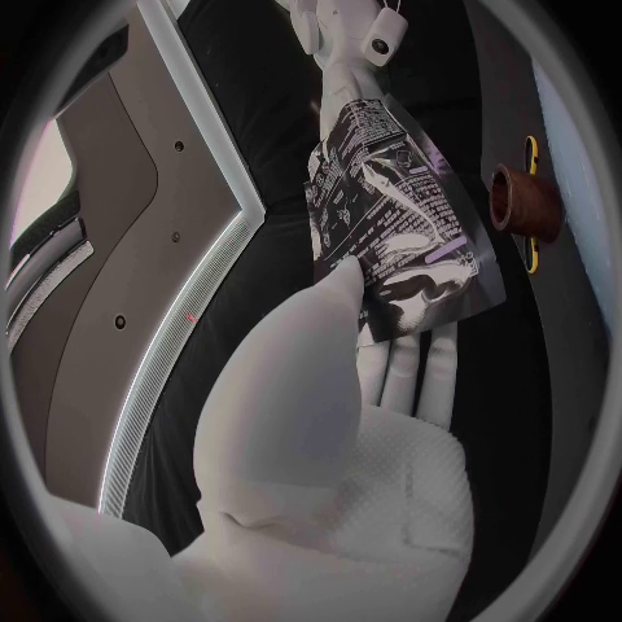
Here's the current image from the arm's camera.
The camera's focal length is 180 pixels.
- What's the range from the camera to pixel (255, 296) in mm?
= 1035
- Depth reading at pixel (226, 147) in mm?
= 1107
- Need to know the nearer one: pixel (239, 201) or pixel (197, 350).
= pixel (197, 350)
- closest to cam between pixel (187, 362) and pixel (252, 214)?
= pixel (187, 362)
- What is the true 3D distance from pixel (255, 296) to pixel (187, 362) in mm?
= 636
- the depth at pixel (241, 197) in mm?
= 1355
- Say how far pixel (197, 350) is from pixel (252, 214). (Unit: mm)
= 1058
